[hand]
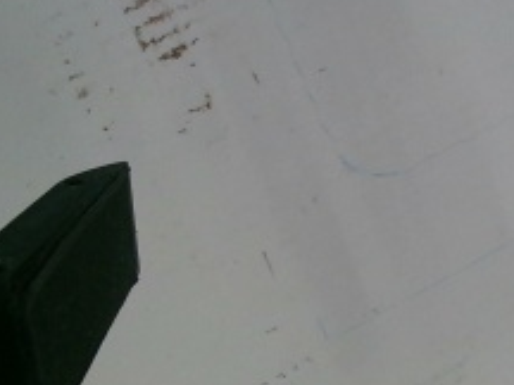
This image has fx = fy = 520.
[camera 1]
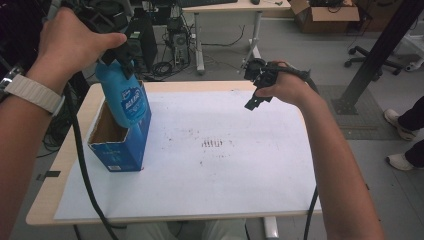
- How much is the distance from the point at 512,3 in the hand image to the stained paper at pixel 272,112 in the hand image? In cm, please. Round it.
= 17
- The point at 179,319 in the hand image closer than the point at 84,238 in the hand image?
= No
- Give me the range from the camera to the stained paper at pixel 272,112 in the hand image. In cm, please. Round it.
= 30
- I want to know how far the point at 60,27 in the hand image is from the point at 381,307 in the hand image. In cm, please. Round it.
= 24
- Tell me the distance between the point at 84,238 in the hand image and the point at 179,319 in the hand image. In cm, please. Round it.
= 23
